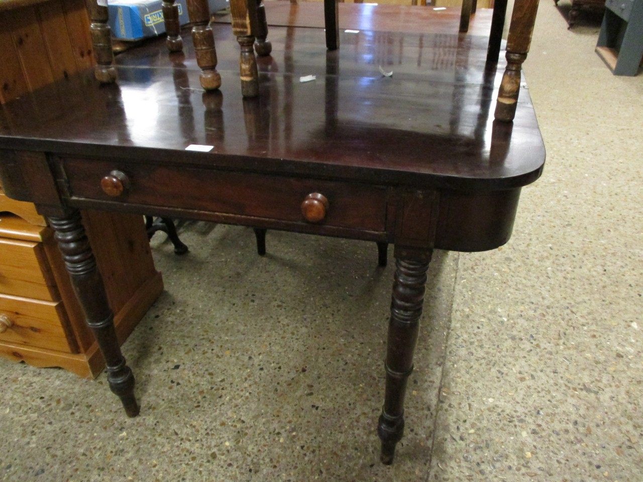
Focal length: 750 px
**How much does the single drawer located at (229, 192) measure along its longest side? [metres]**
About 0.67 m, I think.

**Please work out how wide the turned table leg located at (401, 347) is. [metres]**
It's about 0.06 m across.

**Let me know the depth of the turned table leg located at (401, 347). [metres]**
It's about 1.66 m away.

